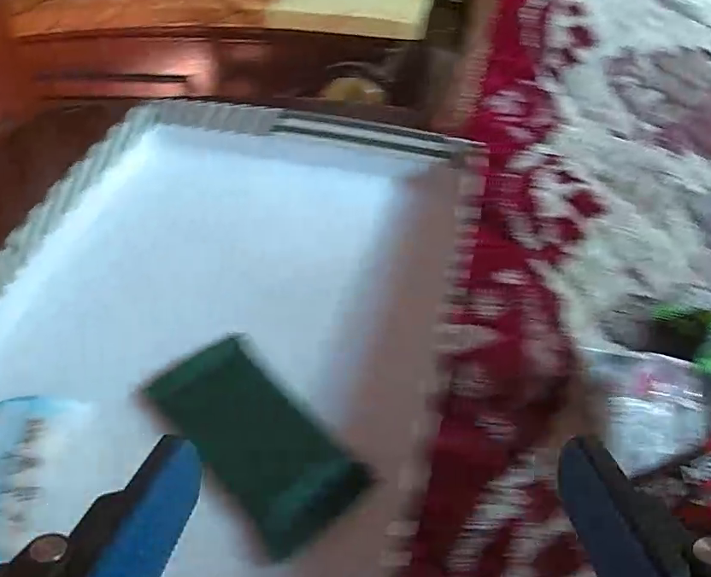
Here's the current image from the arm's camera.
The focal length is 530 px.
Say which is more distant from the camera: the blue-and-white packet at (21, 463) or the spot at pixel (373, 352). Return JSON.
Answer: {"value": "spot at pixel (373, 352)"}
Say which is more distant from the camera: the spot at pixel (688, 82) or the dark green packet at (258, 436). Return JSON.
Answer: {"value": "spot at pixel (688, 82)"}
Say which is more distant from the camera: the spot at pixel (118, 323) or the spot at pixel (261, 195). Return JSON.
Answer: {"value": "spot at pixel (261, 195)"}
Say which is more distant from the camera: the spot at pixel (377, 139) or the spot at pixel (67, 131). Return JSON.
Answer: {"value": "spot at pixel (67, 131)"}
